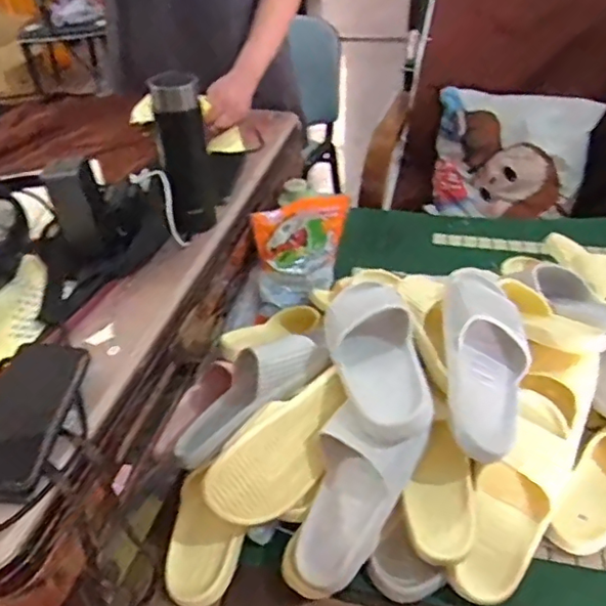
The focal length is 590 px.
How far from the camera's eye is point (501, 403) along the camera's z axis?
0.71 meters

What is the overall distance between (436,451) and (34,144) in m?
0.93

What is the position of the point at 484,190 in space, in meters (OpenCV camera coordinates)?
(0.487, -0.300, 1.574)

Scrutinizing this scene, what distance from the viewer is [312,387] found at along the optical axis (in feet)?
2.42

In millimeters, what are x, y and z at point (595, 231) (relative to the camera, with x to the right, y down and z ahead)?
(670, -163, 1347)

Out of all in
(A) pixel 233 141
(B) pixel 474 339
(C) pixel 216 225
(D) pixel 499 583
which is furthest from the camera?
(A) pixel 233 141

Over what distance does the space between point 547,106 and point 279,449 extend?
4.131 ft

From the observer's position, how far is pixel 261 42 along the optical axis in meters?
1.10

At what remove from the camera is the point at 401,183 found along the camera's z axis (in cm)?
158.4

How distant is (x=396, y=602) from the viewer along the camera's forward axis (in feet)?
2.28

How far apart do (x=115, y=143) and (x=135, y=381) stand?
1.939 ft

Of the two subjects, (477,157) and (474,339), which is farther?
(477,157)

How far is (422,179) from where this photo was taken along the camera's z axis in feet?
5.22

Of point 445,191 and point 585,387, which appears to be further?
point 445,191

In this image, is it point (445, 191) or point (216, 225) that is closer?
point (216, 225)

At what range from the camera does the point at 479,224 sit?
133.4 centimetres

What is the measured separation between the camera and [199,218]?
2.772 feet

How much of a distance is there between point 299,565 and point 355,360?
0.25 m

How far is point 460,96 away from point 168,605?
1351 mm

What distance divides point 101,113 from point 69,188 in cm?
51.3

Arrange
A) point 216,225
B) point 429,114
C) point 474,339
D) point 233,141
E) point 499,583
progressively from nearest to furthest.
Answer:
point 499,583 < point 474,339 < point 216,225 < point 233,141 < point 429,114

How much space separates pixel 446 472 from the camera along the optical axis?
27.60 inches

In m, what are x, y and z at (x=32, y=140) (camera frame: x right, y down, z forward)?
(-0.519, -0.311, 1.126)
